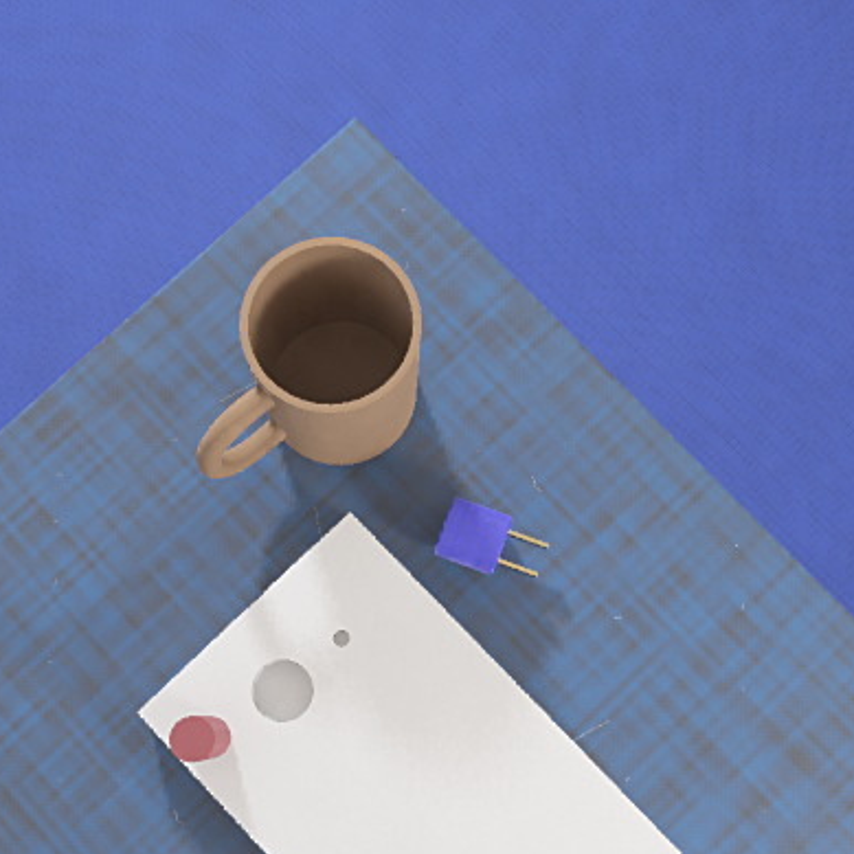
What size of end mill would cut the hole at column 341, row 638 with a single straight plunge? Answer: approx. 7 mm
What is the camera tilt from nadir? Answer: approx. 14°
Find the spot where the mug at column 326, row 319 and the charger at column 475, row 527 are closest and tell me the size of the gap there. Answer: approx. 37 mm
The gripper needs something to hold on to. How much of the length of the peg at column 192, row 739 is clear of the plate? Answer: approx. 45 mm
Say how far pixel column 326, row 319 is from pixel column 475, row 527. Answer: approx. 114 mm
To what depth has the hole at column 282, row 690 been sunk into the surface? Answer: approx. 14 mm
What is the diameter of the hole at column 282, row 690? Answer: approx. 25 mm
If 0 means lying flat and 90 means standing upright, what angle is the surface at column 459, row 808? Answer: approx. 0°
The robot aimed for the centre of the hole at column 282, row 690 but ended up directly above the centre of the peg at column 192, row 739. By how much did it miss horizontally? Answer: approx. 34 mm
